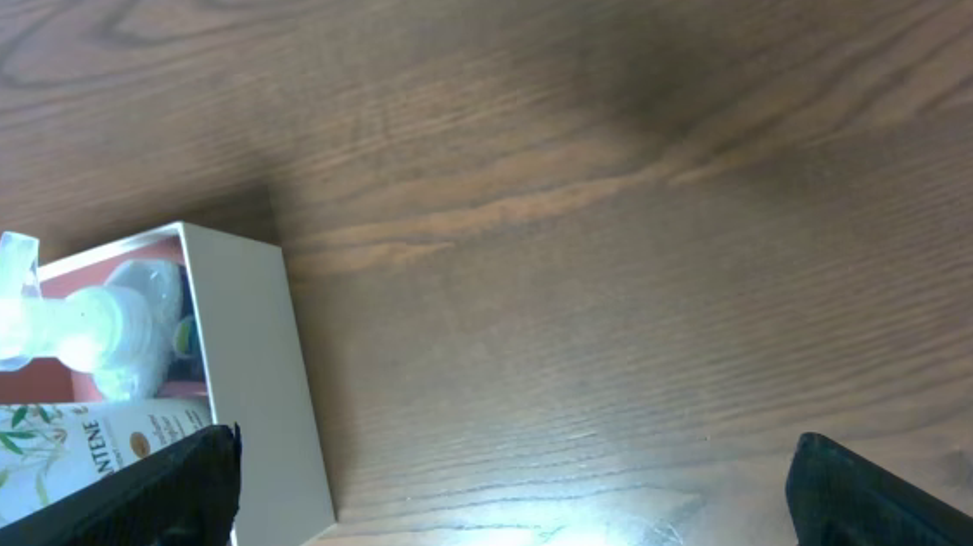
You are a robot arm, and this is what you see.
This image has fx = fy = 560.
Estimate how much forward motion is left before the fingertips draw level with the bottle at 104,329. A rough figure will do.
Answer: 6 in
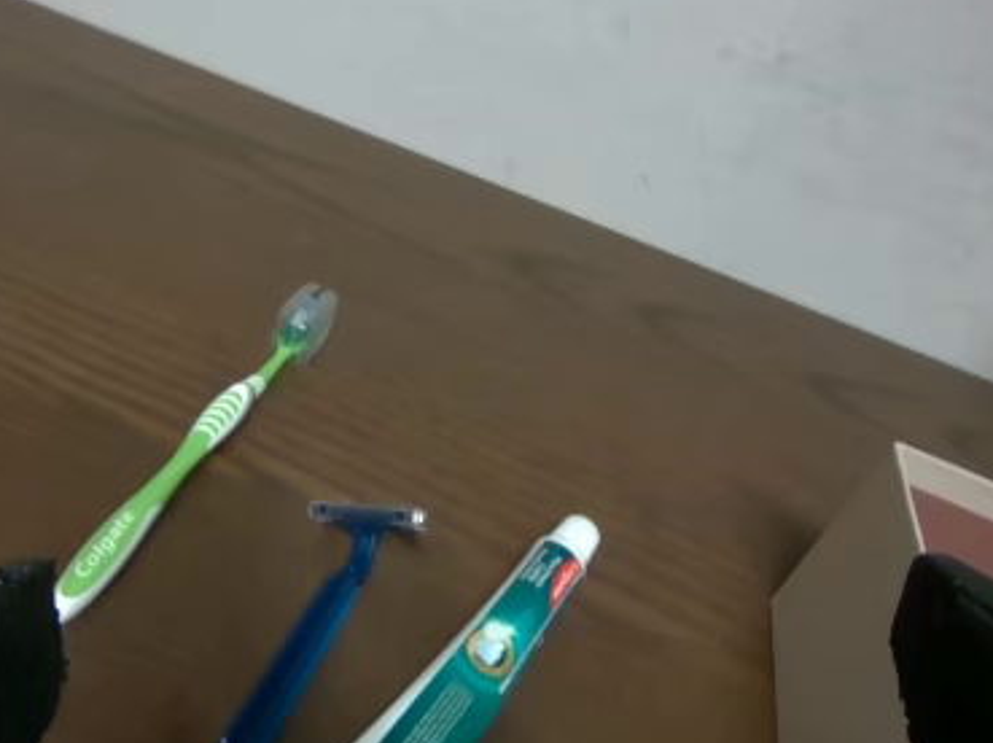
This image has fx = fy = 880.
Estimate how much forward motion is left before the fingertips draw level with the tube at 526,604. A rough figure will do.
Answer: 6 in
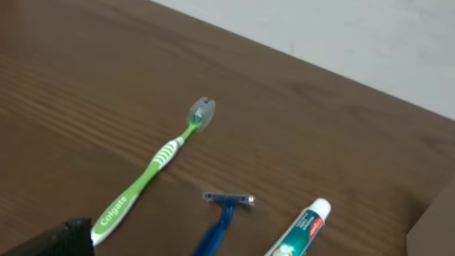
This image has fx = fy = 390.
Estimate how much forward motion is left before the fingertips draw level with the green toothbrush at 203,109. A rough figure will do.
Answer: 11 in
